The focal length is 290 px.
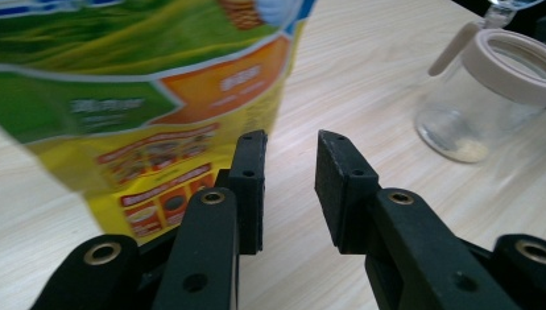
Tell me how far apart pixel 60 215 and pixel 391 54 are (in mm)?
392

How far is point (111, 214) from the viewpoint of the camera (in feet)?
0.485

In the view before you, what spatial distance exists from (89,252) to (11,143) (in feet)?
0.705

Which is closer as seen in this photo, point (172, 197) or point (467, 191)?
point (172, 197)

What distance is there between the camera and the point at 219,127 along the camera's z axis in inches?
5.21

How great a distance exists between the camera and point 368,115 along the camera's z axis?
0.293m

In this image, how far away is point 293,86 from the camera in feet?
0.985

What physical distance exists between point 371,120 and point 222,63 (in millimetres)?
219

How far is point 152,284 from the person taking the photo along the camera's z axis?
6.3 centimetres

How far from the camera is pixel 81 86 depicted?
0.080 metres

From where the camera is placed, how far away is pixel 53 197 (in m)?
0.188

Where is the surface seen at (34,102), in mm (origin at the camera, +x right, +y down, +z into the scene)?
(-65, -14, 77)

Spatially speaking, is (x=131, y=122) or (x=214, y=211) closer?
(x=214, y=211)

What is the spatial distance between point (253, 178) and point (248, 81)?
54 mm

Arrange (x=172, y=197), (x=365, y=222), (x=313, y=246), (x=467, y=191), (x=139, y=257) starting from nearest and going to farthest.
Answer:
(x=139, y=257) < (x=365, y=222) < (x=172, y=197) < (x=313, y=246) < (x=467, y=191)

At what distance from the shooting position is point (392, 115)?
0.983ft

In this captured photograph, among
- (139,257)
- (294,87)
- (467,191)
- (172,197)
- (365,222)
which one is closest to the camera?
(139,257)

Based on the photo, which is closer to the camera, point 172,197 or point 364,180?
point 364,180

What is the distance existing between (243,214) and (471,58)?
0.236m

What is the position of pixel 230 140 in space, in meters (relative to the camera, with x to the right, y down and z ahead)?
(-0.023, -0.008, 0.154)

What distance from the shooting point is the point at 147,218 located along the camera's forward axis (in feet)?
0.525

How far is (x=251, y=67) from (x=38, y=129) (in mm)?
73

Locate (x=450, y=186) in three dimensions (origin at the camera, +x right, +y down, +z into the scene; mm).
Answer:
(157, 28, 252)
